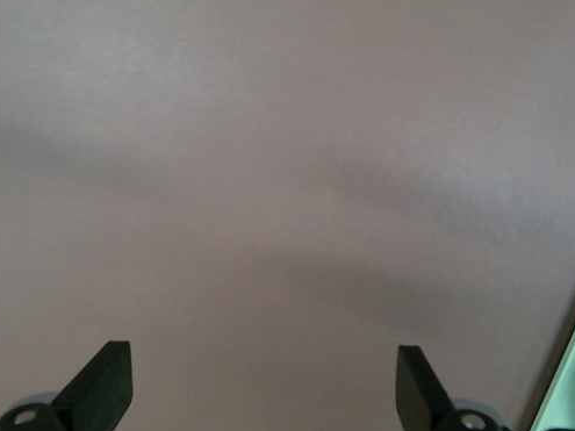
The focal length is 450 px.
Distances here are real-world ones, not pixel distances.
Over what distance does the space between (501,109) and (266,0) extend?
0.208m

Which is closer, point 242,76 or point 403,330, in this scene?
point 242,76

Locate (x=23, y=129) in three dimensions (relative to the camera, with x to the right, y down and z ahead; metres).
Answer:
(-0.208, -0.068, 0.353)

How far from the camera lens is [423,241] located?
15.08 inches

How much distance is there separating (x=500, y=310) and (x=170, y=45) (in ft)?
1.172

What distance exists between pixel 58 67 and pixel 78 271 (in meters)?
0.164

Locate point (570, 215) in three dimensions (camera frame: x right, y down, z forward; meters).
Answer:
(0.245, 0.000, 0.383)

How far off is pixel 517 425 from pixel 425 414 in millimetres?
383

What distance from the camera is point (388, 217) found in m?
0.378

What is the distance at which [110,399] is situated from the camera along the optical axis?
139mm

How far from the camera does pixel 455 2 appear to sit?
34.5cm

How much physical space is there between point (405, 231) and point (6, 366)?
14.25 inches

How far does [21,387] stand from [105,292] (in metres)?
0.116

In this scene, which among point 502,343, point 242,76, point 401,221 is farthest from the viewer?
point 502,343

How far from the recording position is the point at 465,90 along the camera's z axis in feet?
1.178

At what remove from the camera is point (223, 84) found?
13.82 inches

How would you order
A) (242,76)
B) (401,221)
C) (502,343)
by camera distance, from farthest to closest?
1. (502,343)
2. (401,221)
3. (242,76)

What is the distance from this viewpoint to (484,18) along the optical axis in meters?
0.348

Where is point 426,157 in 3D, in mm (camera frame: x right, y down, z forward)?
(115, -48, 369)

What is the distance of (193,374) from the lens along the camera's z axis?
40.0cm

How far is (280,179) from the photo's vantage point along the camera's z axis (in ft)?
1.207

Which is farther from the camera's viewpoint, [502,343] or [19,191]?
[502,343]

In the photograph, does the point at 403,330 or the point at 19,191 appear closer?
the point at 19,191
